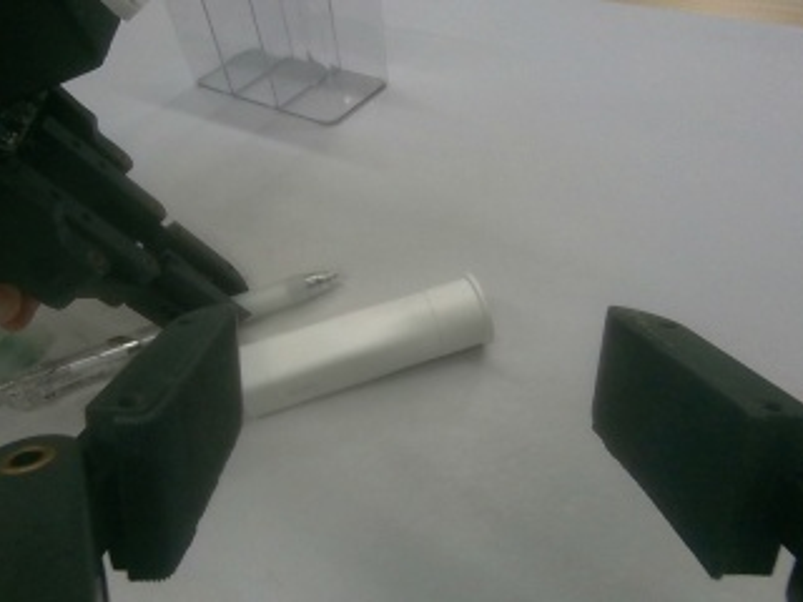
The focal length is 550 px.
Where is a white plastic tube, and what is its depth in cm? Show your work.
Pixel: (365, 344)
Edges: (352, 311), (373, 381)
Size in the image = sqrt((373 - 352)^2 + (381 - 311)^2) = 73 px
True size ≈ 2.5 cm
Depth = focal length * true size / size in the image = 550 * 2.5 / 73 = 18.8 cm
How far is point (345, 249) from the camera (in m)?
0.25
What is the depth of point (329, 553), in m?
0.16
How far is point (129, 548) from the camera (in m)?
0.07
